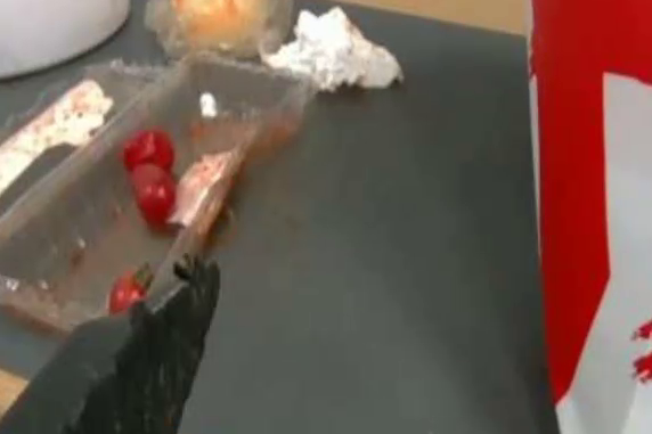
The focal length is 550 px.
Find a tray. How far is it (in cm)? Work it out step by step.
Location: (49, 261)
Endpoints: (14, 310), (284, 75)
Span in the image = √((284 - 14)² + (310 - 75)²) = 358 px
Physical span ≈ 20.3 cm
Depth = focal length · physical span / span in the image = 550 · 20.3 / 358 = 31.2 cm
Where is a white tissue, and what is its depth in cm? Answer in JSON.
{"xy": [331, 54], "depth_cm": 41.3}
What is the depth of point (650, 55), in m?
0.154
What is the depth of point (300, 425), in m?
0.241
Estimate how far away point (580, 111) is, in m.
0.184
